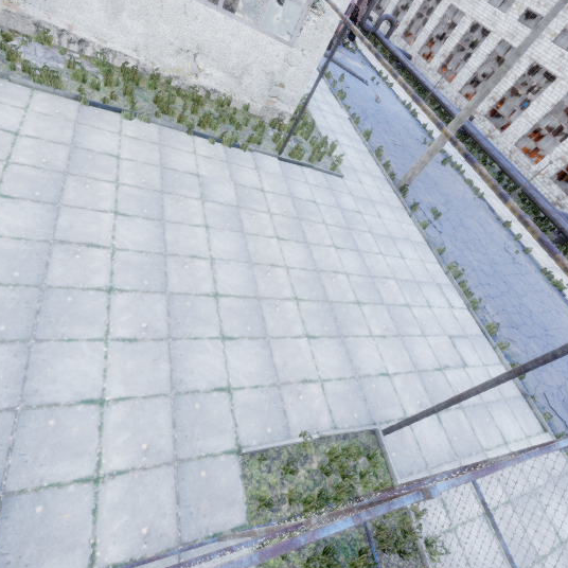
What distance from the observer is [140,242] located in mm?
7193

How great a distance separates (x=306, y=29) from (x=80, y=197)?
9416mm

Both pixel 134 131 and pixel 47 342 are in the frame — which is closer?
pixel 47 342

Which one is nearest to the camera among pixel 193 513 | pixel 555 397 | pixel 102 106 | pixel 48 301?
pixel 193 513

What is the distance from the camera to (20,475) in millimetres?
4387

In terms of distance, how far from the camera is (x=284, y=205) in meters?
10.4

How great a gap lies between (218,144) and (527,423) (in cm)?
1221

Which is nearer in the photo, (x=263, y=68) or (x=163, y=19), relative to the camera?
(x=163, y=19)

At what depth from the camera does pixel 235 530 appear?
5054 millimetres

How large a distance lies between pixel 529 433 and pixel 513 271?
29.1 ft

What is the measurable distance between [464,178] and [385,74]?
15667 millimetres

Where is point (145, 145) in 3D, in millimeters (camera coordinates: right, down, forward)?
(-3755, -3774, 9099)

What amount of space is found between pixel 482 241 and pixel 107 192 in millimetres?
16091

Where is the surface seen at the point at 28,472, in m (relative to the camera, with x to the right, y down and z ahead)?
(-3.19, 2.34, 4.43)

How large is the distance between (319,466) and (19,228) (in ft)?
22.5

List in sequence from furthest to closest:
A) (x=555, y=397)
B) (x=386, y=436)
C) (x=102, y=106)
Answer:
(x=555, y=397)
(x=102, y=106)
(x=386, y=436)

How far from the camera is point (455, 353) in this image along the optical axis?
9.77 meters

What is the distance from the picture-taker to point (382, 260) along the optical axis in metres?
11.1

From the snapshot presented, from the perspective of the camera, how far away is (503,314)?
12.6m

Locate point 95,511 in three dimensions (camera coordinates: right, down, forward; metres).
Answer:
(-2.38, 2.87, 4.51)

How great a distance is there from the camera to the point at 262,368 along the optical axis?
675 cm

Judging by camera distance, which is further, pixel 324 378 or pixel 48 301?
pixel 324 378

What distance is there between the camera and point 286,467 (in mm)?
5696
